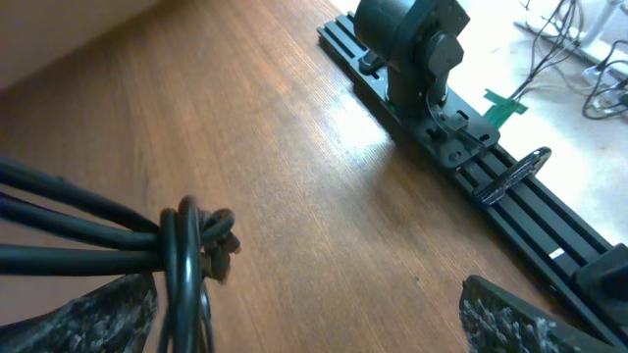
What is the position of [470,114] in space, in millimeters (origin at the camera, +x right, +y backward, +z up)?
(169, -344, 68)

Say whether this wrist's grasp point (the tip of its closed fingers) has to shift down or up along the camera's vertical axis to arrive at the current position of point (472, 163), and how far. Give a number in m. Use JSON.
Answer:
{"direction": "up", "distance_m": 0.048}

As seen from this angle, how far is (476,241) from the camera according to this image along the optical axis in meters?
0.313

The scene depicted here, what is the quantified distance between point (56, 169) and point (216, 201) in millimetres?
310

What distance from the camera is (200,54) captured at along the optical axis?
55.4 centimetres

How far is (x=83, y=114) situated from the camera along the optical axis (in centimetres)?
55.5

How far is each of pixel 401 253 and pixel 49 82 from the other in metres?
0.736

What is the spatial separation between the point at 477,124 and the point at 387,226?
146mm

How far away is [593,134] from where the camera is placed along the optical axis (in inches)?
47.05

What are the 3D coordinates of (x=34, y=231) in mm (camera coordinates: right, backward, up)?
(-403, -454, -79)

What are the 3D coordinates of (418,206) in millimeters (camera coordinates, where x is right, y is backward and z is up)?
(112, -343, -32)

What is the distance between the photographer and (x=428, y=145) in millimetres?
342

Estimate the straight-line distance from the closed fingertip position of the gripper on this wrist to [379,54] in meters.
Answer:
0.248

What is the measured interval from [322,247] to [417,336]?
0.124 metres

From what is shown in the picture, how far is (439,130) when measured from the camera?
13.40 inches

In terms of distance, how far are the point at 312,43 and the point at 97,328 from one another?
50.0 centimetres

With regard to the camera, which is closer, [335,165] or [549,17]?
[335,165]

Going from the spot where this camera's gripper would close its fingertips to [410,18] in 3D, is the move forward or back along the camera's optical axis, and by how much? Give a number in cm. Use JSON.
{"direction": "forward", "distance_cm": 15.8}

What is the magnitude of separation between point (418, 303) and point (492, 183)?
135 millimetres

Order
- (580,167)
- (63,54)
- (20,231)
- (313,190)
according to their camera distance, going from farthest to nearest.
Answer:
(580,167) > (63,54) > (20,231) > (313,190)

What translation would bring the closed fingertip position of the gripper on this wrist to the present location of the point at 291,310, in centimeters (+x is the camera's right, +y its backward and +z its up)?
(-2.2, -22.9, -10.2)

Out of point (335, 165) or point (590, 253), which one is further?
point (335, 165)

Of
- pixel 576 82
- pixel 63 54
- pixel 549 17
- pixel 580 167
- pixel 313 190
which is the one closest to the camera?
pixel 313 190

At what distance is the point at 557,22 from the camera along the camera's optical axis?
54.59 inches

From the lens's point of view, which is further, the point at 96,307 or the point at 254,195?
the point at 254,195

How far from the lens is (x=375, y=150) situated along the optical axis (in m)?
0.387

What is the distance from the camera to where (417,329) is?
0.290 meters
